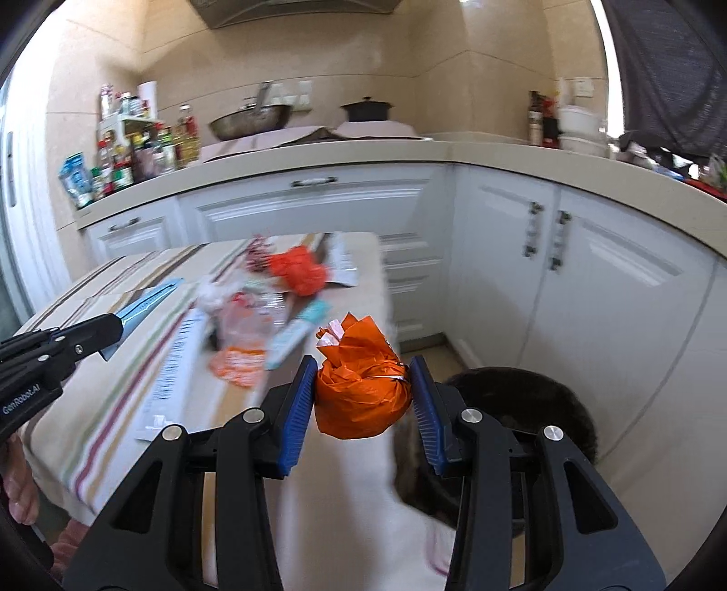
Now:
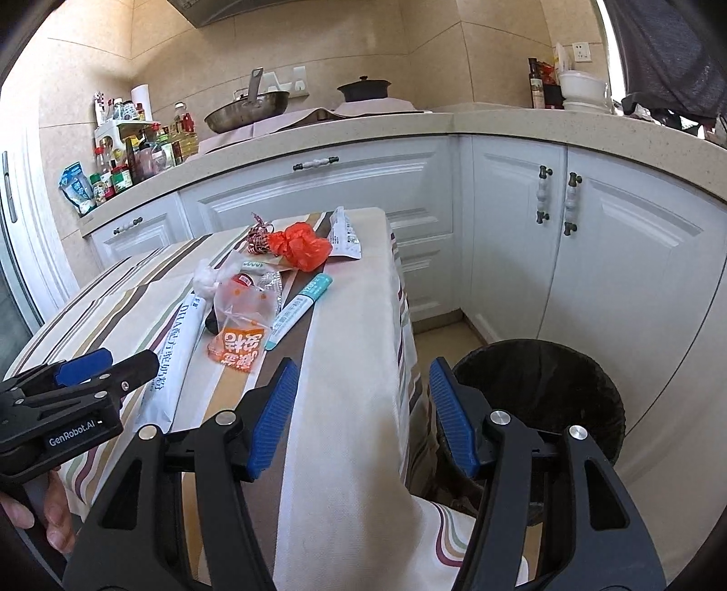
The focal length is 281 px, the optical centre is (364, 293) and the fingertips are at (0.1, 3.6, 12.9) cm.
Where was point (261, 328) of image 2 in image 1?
[263, 349]
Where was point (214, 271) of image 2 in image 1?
[218, 288]
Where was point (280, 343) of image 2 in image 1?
[282, 363]
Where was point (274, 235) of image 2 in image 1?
[275, 257]
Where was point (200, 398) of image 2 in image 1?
[204, 411]
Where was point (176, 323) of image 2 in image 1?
[180, 336]
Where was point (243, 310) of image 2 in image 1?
[245, 330]
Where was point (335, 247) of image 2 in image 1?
[332, 273]
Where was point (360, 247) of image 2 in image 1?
[356, 275]
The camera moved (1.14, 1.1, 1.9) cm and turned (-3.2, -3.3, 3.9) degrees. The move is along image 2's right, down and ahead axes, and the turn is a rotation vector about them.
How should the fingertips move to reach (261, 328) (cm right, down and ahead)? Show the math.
Same point in image 1: (263, 349)
Lens distortion: small
With the camera's turn undone = (263, 349) rotated by (3.2, 3.3, -3.9) degrees = (285, 338)
Parallax in x = 285 - 261 = 24 px
Pixels from centre = 285 - 364 = -79 px
Depth = (focal length * move right - pixels from centre * move ahead) / parallax = (281 * 1.14 - (-79) * 1.9) / 24 = (320.34 - (-150.1)) / 24 = 470.44 / 24 = 19.6 cm
Right of the camera ≈ -7.6 cm
Down from the camera ≈ 2.5 cm
Offset = (right, down, depth) - fingertips = (-7.6, 2.5, 19.6) - (0.1, 3.6, 12.9) = (-7.7, -1.1, 6.7) cm
Between the fingers? no
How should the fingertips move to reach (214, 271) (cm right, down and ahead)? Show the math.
Same point in image 1: (218, 288)
Lens distortion: significant, but it mostly cancels in the depth
With the camera's turn undone = (218, 288) rotated by (3.2, 3.3, -3.9) degrees = (237, 282)
Parallax in x = 237 - 214 = 23 px
Pixels from centre = 237 - 364 = -127 px
Depth = (focal length * move right - pixels from centre * move ahead) / parallax = (281 * 1.14 - (-127) * 1.9) / 23 = (320.34 - (-241.3)) / 23 = 561.64 / 23 = 24.4 cm
Right of the camera ≈ -14.5 cm
Down from the camera ≈ -2.1 cm
Offset = (right, down, depth) - fingertips = (-14.5, -2.1, 24.4) - (0.1, 3.6, 12.9) = (-14.6, -5.7, 11.5) cm
Between the fingers? no
